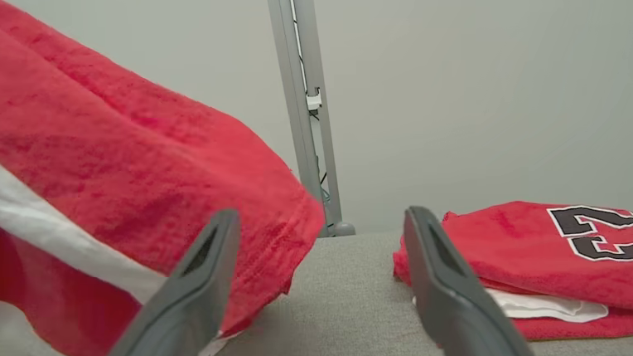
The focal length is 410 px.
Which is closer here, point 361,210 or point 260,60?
point 260,60

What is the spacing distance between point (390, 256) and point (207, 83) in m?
0.46

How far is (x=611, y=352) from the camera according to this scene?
26.0 cm

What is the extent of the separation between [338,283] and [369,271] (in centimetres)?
3.4

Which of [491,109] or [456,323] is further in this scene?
[491,109]

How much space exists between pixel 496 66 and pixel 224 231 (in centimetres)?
68.0

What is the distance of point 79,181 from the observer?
16.8cm

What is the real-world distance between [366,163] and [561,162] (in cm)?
34.1

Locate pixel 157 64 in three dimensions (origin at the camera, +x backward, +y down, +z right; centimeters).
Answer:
(-69.7, -19.4, -27.3)

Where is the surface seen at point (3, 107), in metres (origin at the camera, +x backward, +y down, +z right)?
(-0.162, -0.028, -0.126)

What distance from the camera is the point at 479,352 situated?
0.215 feet

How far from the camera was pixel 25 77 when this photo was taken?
0.17 metres

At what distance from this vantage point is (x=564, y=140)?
0.70m

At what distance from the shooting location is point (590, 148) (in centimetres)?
69.9

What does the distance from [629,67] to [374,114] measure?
41.4cm

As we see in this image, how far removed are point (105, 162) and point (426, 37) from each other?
1.959ft

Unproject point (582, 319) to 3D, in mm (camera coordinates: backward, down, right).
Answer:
(-280, 99, 186)

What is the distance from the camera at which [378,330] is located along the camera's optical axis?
30.5 cm

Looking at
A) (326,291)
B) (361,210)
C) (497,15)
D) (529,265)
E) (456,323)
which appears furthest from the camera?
(361,210)

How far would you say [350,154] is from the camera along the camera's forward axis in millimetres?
742

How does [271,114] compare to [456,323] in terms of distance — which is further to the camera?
[271,114]

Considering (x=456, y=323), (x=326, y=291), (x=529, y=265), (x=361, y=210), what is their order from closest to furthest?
(x=456, y=323)
(x=529, y=265)
(x=326, y=291)
(x=361, y=210)

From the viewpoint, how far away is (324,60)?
0.69 m
